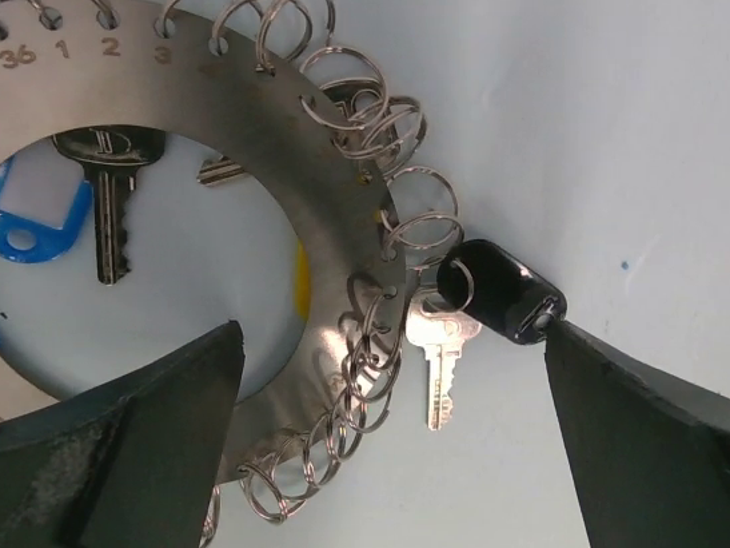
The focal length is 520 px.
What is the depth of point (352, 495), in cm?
17.8
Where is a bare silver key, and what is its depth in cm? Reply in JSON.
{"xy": [437, 357], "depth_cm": 16.4}
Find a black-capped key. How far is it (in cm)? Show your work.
Pixel: (501, 293)
Edge pixels: (480, 321), (521, 262)
Apparent size = √((521 − 480)² + (321 − 262)²) = 72 px
Physical size ≈ 2.1 cm
Depth = focal length × physical size / apparent size = 520 × 2.1 / 72 = 15.2 cm
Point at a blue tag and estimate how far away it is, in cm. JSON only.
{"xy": [20, 214], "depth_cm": 13.1}
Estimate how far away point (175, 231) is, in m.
0.139
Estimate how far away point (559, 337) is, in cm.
14.2
